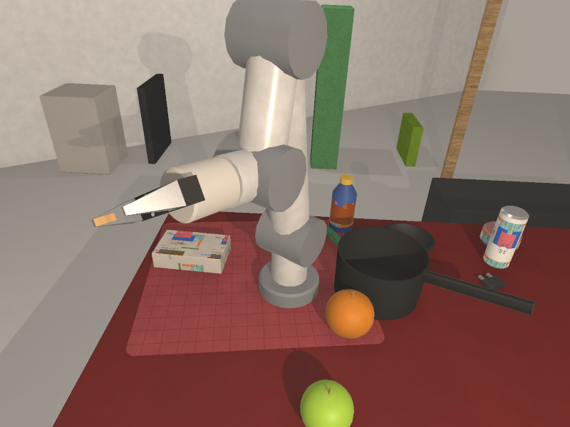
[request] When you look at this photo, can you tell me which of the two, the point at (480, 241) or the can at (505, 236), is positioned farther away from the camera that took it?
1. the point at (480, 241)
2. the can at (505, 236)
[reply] 1
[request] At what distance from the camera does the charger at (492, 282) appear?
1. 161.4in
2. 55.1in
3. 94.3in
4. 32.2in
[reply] 4
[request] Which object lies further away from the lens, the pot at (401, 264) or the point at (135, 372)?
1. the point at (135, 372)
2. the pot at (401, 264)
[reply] 2
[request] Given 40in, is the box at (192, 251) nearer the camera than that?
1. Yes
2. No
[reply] 1
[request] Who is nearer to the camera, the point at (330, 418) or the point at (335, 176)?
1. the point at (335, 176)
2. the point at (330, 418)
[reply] 2
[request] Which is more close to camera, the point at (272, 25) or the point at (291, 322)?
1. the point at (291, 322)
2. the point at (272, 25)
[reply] 2
